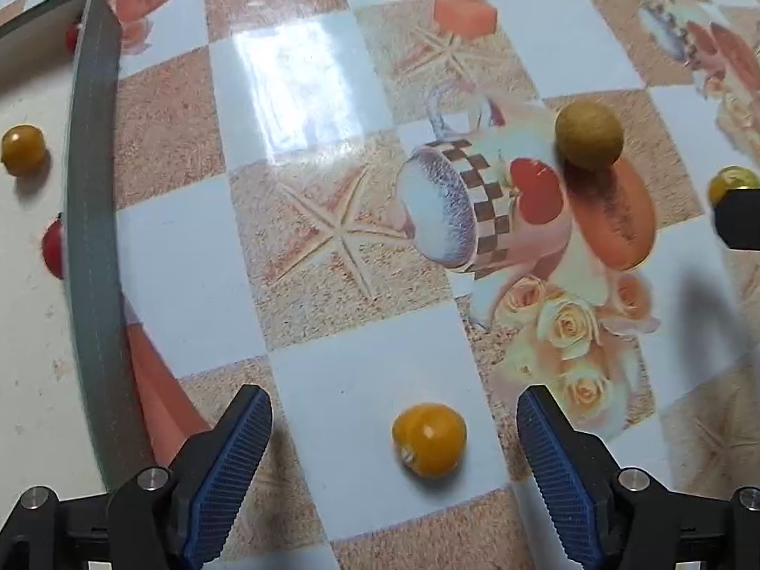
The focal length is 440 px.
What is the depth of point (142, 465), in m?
0.11
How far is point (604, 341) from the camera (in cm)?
14.2
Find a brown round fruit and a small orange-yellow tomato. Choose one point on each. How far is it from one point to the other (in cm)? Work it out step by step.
Brown round fruit: pixel (588, 135), depth ~ 13.7 cm
Small orange-yellow tomato: pixel (428, 439), depth ~ 11.9 cm
Offset across the image ~ 11.2 cm
Depth offset = 13.7 - 11.9 = 1.8 cm
Distance = sqrt(offset across the image**2 + depth offset**2) = sqrt(11.2**2 + 1.8**2) = 11.3 cm
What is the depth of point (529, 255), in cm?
14.7
